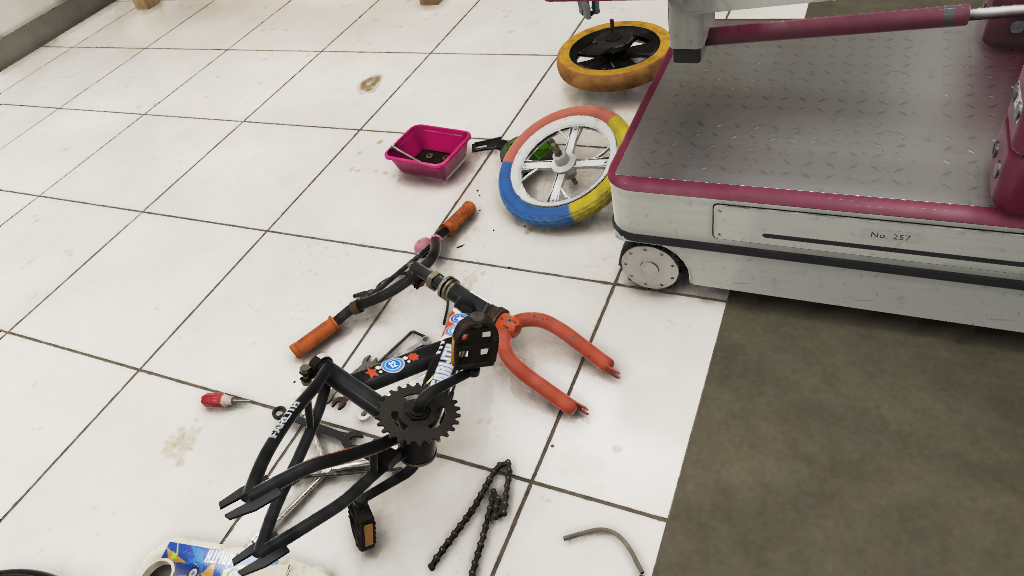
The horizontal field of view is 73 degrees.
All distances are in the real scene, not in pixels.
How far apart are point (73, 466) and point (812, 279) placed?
4.009 feet

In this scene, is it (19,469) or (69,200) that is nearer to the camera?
(19,469)

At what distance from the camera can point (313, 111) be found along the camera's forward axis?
1.898 meters

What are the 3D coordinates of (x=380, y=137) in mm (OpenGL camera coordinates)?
(-329, 376, -1730)

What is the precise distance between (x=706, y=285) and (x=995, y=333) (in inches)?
16.08

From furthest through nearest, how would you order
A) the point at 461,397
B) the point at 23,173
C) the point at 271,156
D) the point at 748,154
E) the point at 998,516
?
the point at 23,173
the point at 271,156
the point at 461,397
the point at 748,154
the point at 998,516

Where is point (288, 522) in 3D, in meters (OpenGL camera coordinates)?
(-0.324, -0.339, -1.001)

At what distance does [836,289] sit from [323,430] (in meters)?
0.808

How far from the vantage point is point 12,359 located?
138.5cm

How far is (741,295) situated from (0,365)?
1425 millimetres

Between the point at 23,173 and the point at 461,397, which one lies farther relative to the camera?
the point at 23,173

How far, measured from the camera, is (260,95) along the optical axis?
2034mm

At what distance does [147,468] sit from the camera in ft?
3.680

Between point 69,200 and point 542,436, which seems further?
point 69,200

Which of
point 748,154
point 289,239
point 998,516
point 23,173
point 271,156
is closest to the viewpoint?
point 998,516

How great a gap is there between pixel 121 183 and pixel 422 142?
839 mm

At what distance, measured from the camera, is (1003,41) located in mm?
1070

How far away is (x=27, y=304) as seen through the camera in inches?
59.41

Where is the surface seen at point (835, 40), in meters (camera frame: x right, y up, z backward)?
(0.557, 0.426, -1.192)

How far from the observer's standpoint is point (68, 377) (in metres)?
1.315

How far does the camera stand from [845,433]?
936 mm

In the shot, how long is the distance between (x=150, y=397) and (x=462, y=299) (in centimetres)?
59.9

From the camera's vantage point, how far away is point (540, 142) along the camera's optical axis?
1.478m
